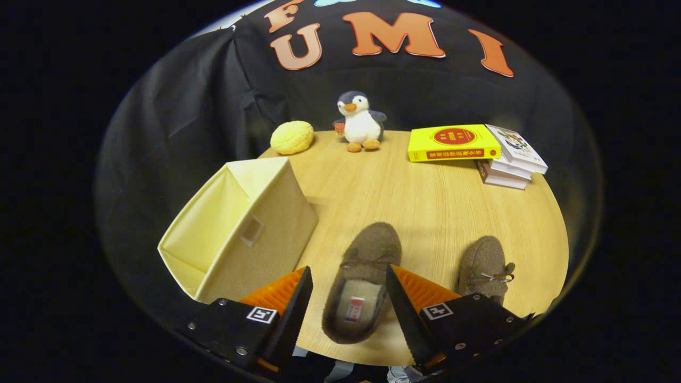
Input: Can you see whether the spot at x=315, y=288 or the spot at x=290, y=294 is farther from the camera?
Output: The spot at x=315, y=288.
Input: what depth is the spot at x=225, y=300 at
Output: 65 mm from the camera.
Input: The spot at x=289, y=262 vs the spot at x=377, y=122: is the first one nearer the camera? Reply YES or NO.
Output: YES
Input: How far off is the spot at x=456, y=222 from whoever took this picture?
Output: About 299 mm.
